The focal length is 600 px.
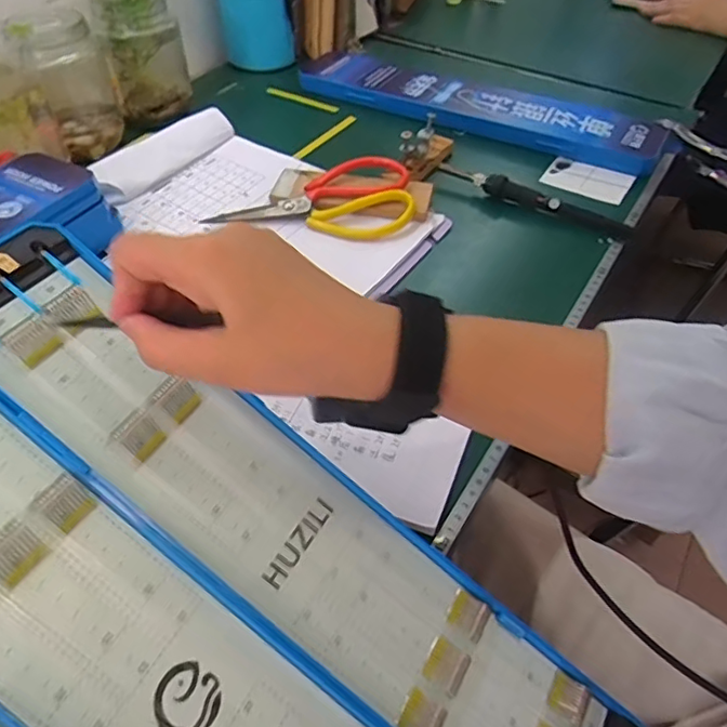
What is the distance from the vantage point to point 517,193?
607 mm

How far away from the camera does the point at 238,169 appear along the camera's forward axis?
64.5cm

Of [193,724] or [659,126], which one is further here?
[659,126]

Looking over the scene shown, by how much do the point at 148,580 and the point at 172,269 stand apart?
5.88 inches

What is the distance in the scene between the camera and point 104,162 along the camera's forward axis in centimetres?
59.0

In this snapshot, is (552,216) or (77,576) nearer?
(77,576)

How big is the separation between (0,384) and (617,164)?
61.5 cm

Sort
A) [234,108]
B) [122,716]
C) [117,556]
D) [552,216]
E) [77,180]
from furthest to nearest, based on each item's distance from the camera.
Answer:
[234,108]
[552,216]
[77,180]
[117,556]
[122,716]

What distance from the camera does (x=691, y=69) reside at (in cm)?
100.9

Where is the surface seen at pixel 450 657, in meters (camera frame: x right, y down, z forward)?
(0.046, 0.155, 0.326)

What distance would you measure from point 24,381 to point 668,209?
159.8cm

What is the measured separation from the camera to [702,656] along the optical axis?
0.414m

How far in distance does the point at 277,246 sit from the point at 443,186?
42.2 centimetres

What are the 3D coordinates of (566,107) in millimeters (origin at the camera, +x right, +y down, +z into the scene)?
(240, -304, 705)

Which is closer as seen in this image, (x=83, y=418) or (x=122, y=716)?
(x=122, y=716)

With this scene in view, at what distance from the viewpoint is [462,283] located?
0.530m

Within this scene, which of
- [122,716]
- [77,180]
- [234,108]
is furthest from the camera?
[234,108]

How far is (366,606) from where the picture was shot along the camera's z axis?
324 millimetres

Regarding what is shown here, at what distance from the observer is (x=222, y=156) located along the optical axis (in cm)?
66.4

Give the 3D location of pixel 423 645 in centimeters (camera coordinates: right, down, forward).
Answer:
(3.2, 14.9, 32.5)

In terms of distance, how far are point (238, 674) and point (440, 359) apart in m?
0.174

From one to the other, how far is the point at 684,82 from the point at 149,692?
3.896ft

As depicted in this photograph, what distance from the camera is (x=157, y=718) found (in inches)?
10.24
